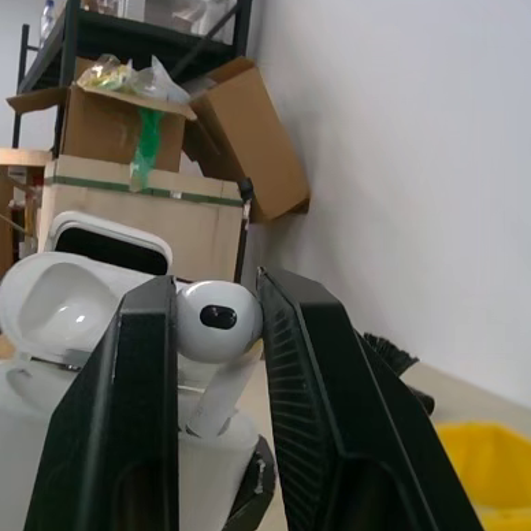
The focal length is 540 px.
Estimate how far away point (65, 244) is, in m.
0.21
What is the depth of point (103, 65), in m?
1.05
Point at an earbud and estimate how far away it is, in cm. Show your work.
Pixel: (216, 312)
Endpoints: (218, 281), (218, 361)
Span in the image = 361 - 281 = 80 px
Actual span ~ 1.5 cm
Depth = focal length * actual span / span in the image = 540 * 1.5 / 80 = 10.1 cm
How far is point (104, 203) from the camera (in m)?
1.02
